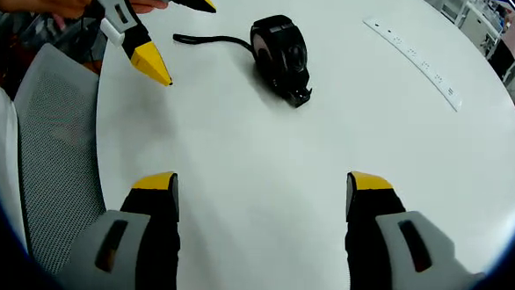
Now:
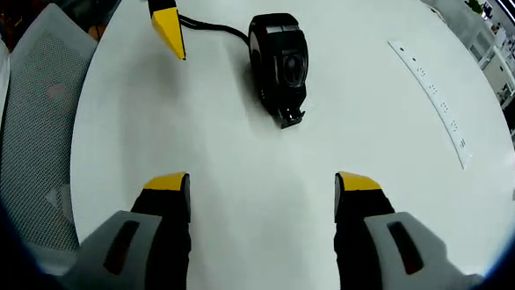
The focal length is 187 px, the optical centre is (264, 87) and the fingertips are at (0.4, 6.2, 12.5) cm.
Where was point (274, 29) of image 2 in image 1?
[275, 29]
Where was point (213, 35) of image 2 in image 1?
[212, 46]
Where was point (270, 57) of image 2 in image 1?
[277, 51]
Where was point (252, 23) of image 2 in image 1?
[254, 27]
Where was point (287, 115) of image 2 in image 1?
[298, 95]
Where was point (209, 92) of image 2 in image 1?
[221, 95]
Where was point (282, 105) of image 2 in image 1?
[291, 89]
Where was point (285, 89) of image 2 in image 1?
[290, 75]
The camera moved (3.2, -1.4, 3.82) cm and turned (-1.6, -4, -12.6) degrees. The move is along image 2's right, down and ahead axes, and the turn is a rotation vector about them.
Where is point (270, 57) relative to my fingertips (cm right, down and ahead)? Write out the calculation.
In image 1: (277, 51)
Lens distortion: small
Without the rotation = (277, 51) rotated by (1.6, 4, 12.6) degrees = (298, 50)
Disparity in x = 298 - 270 = 28 px
Pixels from centre = 298 - 264 = 34 px
Depth = (focal length × move right - pixels from centre × move ahead) / disparity = (187 × 3.2 - 34 × 3.82) / 28 = (598.4 - 129.88) / 28 = 468.52 / 28 = 16.7 cm
Right of the camera = (x - centre x) × depth / focal length = (270 - 264) × 16.7 / 187 = 0.5 cm
Down from the camera = (y - centre y) × depth / focal length = (57 - 87) × 16.7 / 187 = -2.7 cm
From the fingertips = (right, down, depth) - fingertips = (0.5, -2.7, 16.7) - (0.4, 6.2, 12.5) = (0.1, -8.9, 4.2) cm
If I closed now, would that point be between the fingertips? no
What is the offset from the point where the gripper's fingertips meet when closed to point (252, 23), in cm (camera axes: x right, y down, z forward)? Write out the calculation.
In image 1: (254, 27)
Lens distortion: small
Without the rotation = (254, 27) rotated by (1.6, 4, 12.6) degrees = (281, 22)
Disparity in x = 281 - 252 = 29 px
Pixels from centre = 281 - 264 = 17 px
Depth = (focal length × move right - pixels from centre × move ahead) / disparity = (187 × 3.2 - 17 × 3.82) / 29 = (598.4 - 64.94) / 29 = 533.46 / 29 = 18.4 cm
Right of the camera ≈ -1.2 cm
Down from the camera ≈ -6.7 cm
From the fingertips = (right, down, depth) - fingertips = (-1.2, -6.7, 18.4) - (0.4, 6.2, 12.5) = (-1.6, -12.9, 5.9) cm
If I closed now, would that point be between the fingertips? no
